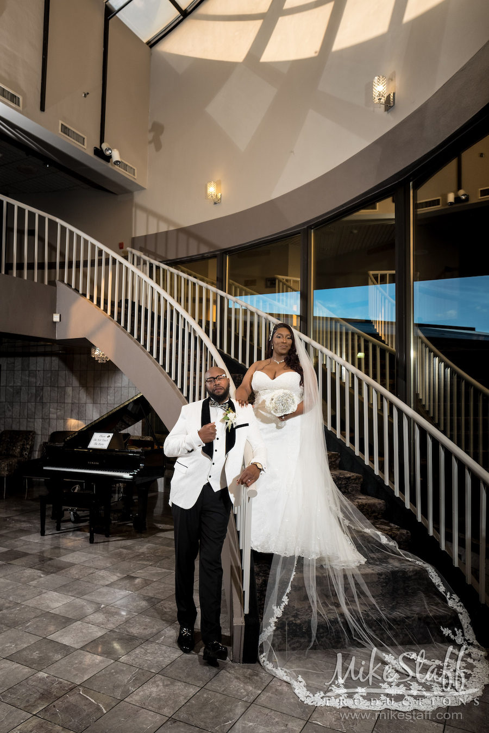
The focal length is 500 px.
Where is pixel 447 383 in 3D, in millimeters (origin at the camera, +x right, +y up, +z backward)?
(2067, -169, -5043)

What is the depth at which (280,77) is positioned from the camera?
757 centimetres

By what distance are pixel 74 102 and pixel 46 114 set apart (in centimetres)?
73

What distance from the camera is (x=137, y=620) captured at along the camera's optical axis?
12.3 ft

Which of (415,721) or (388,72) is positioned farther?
(388,72)

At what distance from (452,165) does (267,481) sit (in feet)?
11.7

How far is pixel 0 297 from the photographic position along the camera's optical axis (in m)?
6.62

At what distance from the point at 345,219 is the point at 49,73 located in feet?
17.4

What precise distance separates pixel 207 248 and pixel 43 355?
4.87 meters

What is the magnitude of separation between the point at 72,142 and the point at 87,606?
7.21 meters

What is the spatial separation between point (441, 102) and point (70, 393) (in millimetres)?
8736

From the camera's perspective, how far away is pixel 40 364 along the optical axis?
11008 mm

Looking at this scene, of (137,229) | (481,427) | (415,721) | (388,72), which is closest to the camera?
(415,721)

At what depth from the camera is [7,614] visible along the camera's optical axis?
12.5 ft

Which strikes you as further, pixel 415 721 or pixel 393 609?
pixel 393 609

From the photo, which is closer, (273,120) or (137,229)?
(273,120)

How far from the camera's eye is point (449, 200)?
4.98 m

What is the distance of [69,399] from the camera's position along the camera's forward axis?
10.6 metres

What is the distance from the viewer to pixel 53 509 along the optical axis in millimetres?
6949

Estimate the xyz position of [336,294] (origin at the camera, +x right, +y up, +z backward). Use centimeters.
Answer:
(126, 99, -681)

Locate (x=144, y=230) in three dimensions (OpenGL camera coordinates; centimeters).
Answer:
(-193, 262, -952)

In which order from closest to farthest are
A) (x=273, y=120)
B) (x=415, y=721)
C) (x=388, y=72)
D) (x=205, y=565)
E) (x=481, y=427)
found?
(x=415, y=721) < (x=205, y=565) < (x=481, y=427) < (x=388, y=72) < (x=273, y=120)

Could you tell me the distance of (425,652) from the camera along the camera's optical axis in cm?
319
